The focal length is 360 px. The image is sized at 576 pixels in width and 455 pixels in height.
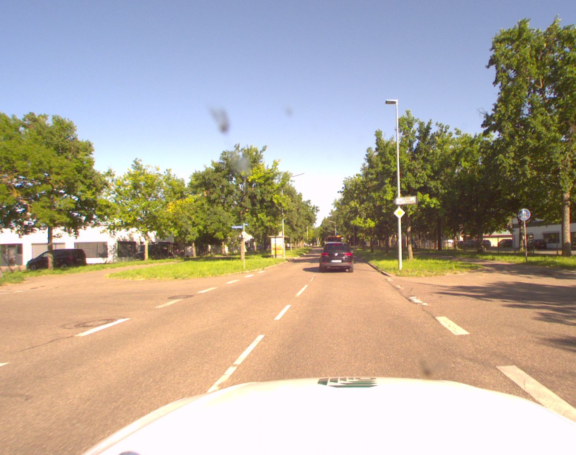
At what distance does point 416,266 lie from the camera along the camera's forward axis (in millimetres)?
18249

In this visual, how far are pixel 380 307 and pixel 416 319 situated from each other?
4.85ft

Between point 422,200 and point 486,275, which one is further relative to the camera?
point 422,200

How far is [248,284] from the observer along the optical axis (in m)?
14.8

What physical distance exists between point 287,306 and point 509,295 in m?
6.15

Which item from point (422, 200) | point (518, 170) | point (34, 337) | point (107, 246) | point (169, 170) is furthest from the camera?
point (107, 246)

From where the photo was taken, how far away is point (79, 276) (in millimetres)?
23042

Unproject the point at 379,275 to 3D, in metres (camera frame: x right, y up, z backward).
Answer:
(4.55, -2.31, -16.94)

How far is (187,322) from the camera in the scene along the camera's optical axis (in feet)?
25.4

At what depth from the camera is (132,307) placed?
10.3m

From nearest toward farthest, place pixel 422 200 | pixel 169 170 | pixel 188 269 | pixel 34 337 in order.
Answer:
pixel 34 337 < pixel 422 200 < pixel 188 269 < pixel 169 170

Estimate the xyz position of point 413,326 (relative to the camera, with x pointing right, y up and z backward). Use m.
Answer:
(2.37, -1.82, -6.33)

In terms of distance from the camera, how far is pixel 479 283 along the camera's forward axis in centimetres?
1220

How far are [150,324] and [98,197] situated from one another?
21.2m

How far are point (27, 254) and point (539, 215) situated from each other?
5433 cm

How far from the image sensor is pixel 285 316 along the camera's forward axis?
7.57 m

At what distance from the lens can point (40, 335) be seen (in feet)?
25.0

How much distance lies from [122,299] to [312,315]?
7.09 meters

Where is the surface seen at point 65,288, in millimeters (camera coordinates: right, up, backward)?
(-9880, -2776, -17909)

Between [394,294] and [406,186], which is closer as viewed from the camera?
[394,294]

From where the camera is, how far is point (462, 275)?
48.1 feet

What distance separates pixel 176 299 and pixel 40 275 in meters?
16.9
